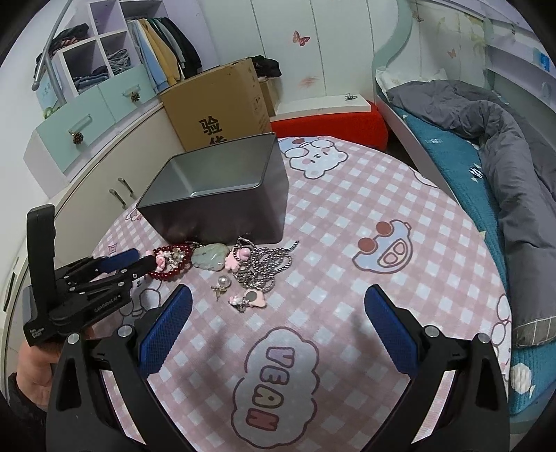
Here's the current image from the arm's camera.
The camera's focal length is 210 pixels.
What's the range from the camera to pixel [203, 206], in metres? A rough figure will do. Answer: 0.17 m.
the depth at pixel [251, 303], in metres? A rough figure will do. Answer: 0.16 m.
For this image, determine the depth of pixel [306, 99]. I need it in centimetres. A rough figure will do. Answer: 139 cm.
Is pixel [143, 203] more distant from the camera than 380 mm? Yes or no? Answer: No.
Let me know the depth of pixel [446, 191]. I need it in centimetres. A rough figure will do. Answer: 59 cm.
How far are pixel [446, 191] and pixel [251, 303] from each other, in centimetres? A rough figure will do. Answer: 79 cm.
